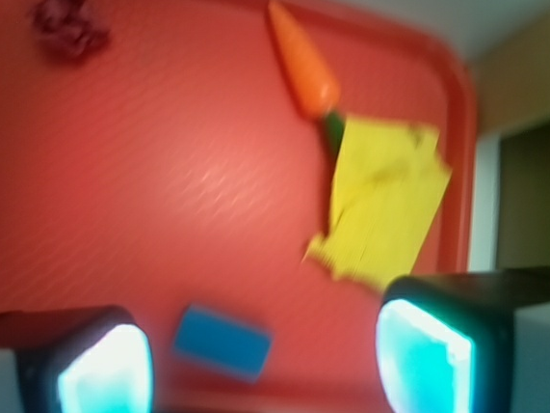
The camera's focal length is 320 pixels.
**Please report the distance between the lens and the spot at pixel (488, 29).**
10.0 inches

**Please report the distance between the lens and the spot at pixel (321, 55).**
9.9 inches

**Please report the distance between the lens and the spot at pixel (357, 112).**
10.0 inches

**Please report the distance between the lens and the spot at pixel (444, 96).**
11.0 inches

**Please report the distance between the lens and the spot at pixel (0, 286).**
7.2 inches

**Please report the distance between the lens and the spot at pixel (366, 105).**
10.1 inches

